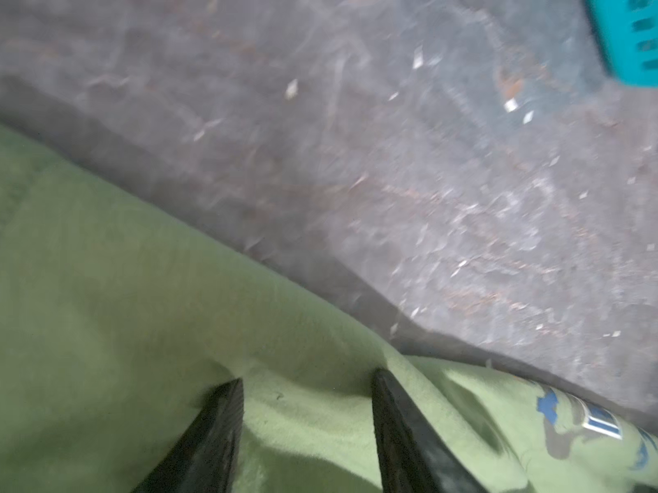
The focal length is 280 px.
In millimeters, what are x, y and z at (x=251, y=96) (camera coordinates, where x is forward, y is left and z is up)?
(83, 24, 44)

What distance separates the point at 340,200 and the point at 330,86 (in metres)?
0.04

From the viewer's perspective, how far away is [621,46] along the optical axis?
146 millimetres

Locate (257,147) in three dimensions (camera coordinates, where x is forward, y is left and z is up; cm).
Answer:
(8.7, 2.3, 3.0)

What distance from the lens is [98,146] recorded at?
68mm

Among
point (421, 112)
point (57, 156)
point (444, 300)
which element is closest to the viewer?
point (57, 156)

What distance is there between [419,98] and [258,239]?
82 millimetres

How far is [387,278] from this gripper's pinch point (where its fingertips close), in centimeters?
5.5

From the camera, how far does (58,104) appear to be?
0.207ft

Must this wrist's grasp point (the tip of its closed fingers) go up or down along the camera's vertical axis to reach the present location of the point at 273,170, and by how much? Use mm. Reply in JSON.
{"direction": "up", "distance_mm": 72}

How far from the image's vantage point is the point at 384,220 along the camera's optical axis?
0.377 ft

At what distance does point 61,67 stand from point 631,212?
317mm

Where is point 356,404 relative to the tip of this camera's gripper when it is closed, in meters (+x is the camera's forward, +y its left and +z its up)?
(0.010, -0.018, -0.007)

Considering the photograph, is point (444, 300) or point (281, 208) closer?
point (281, 208)

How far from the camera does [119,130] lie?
7.0 cm

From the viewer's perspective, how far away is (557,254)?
0.18 meters

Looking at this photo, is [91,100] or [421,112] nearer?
[91,100]

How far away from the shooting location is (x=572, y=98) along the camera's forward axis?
0.16 meters

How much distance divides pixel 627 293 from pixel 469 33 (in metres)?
0.24

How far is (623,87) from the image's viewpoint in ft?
0.58

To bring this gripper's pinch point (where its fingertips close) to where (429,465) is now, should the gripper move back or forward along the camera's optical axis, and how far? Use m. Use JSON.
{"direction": "back", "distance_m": 0.034}

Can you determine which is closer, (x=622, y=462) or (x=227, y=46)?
(x=227, y=46)

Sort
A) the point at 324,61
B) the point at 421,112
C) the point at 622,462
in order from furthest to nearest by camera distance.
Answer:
the point at 622,462 → the point at 421,112 → the point at 324,61

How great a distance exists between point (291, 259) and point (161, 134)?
55 mm

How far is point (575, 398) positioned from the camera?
0.21 m

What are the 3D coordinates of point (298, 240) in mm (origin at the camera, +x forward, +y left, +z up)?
(99, 12, 2)

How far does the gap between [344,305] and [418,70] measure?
0.301 ft
